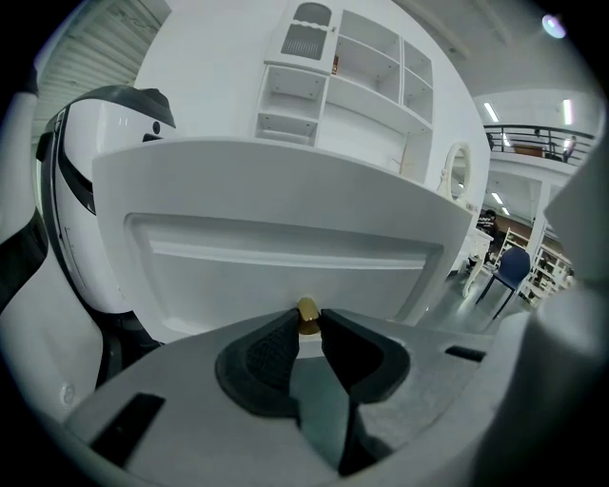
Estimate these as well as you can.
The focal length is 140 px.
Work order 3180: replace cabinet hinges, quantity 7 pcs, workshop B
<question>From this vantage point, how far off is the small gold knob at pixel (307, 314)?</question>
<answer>10.2 cm</answer>
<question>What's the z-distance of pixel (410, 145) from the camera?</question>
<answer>72.9 cm</answer>
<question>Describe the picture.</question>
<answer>A fisheye view shows a robot gripper at a gold knob on a white furniture panel, with white shelves, part of a white and black robot and a bright room behind.</answer>
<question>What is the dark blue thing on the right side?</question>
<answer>A chair</answer>
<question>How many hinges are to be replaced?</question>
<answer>The work order calls for 7 pcs.</answer>
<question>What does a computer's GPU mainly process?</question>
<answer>Graphics and images</answer>
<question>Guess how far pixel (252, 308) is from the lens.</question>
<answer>10.9 cm</answer>
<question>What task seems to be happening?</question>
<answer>The gripper seems to be pulling a drawer or door by its knob.</answer>
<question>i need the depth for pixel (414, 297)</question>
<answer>14.3 cm</answer>
